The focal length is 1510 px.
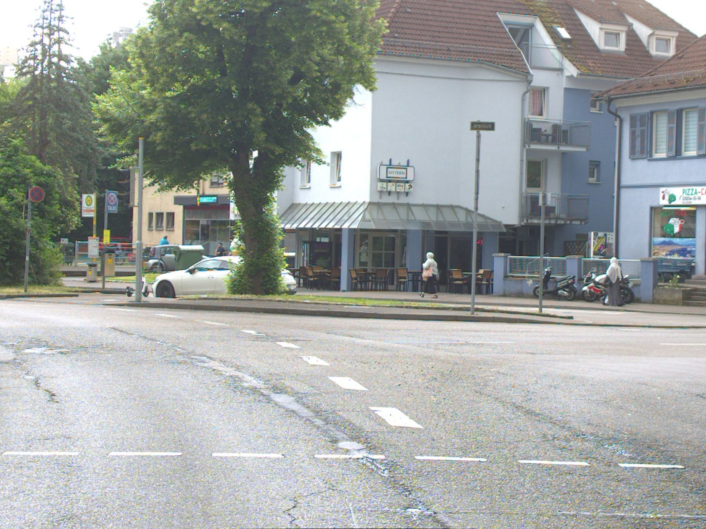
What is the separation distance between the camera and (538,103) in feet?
191

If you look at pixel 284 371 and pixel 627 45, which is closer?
pixel 284 371

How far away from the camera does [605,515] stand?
28.5 ft

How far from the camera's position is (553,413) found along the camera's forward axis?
45.9 feet

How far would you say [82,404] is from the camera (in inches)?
548

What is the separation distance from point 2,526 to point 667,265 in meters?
42.2

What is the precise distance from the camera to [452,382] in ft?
55.0

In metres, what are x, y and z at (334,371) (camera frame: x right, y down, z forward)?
(-0.22, 1.25, 17.67)

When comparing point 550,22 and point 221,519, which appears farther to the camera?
point 550,22

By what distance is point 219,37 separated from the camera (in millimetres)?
36237

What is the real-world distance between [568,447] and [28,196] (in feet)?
114

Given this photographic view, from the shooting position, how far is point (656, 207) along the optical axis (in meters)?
53.5

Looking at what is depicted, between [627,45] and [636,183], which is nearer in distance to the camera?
[636,183]

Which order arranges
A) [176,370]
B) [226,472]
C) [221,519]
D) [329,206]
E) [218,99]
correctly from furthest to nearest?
[329,206] > [218,99] > [176,370] > [226,472] > [221,519]

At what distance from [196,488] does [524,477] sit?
2210mm

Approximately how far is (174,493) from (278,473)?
114 cm

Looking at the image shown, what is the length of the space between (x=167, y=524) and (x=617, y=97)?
48251mm

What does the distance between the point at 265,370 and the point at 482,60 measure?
41.3 metres

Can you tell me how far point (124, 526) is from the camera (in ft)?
25.9

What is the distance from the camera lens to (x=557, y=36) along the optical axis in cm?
6166

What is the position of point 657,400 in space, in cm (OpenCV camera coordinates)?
(315, 140, 1568)

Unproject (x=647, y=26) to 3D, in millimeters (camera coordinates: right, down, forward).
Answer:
(12482, -10028, 64012)

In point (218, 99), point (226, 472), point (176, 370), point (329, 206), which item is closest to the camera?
point (226, 472)
